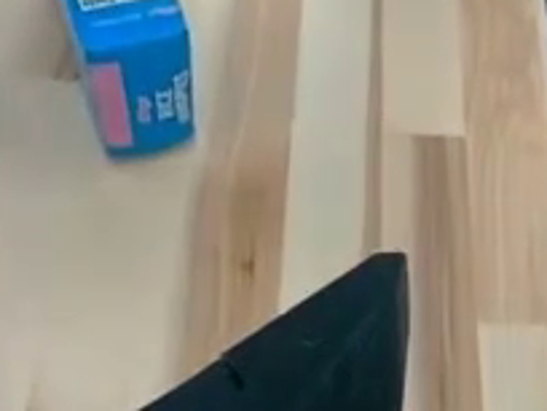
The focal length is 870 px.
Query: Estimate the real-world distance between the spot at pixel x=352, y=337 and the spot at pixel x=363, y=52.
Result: 0.401 metres
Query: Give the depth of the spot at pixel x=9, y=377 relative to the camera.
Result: 0.375 metres
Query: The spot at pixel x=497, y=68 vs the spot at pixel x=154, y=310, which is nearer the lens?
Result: the spot at pixel x=154, y=310
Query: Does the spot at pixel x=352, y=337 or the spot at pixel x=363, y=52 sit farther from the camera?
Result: the spot at pixel x=363, y=52
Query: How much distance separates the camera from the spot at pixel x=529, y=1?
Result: 0.496 metres
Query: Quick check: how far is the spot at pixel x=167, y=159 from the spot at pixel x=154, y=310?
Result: 0.075 metres
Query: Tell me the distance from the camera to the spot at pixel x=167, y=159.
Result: 0.428 metres
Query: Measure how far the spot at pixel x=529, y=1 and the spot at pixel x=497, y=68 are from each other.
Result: 0.062 metres
